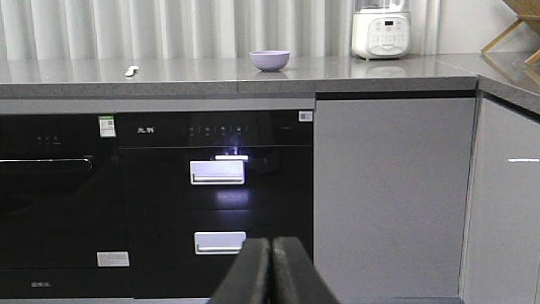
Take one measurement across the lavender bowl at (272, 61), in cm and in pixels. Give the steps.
Physical size ≈ 11.7 cm
Opposite edges: (251, 61), (288, 61)
Size in pixels = 288 − 251 = 37 px
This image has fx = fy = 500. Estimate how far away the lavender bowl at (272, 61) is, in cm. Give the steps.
Distance from the camera = focal length × physical size / size in pixels = 500 × 11.7 / 37 = 158.1 cm
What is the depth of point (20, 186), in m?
1.522
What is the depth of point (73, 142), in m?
1.484
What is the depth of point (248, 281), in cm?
9.4
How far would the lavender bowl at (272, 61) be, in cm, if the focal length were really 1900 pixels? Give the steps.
Distance from the camera = focal length × physical size / size in pixels = 1900 × 11.7 / 37 = 600.8 cm
